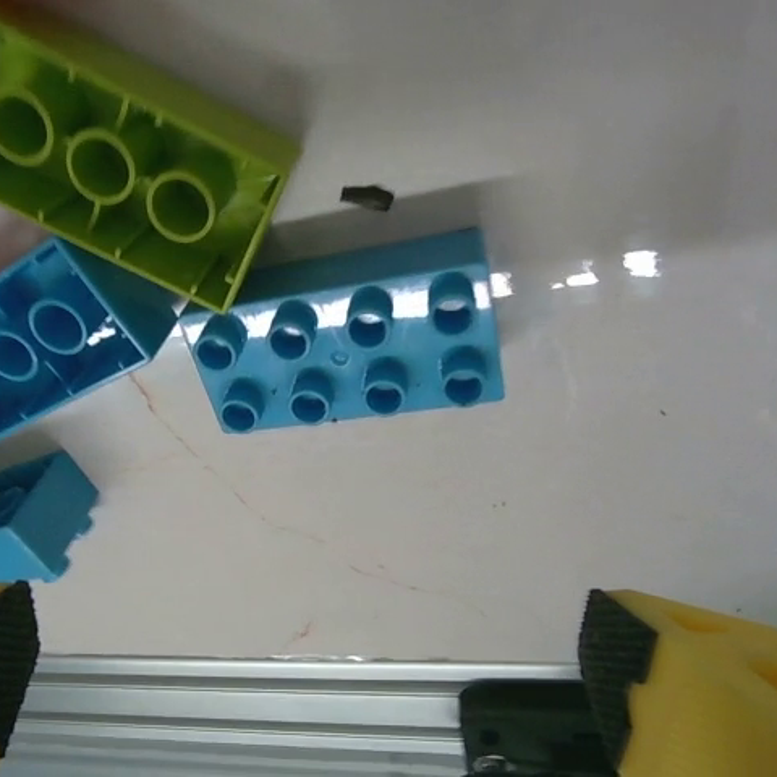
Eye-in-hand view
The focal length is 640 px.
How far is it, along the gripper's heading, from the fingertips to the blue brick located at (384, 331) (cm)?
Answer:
4.7
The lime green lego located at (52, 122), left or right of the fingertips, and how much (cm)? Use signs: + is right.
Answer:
-4.5
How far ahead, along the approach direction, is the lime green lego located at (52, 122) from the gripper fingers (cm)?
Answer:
5.1
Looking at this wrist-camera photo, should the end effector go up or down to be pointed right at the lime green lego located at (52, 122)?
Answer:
up
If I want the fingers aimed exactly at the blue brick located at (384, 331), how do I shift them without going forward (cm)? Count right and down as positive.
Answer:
[+1.5, -2.6]
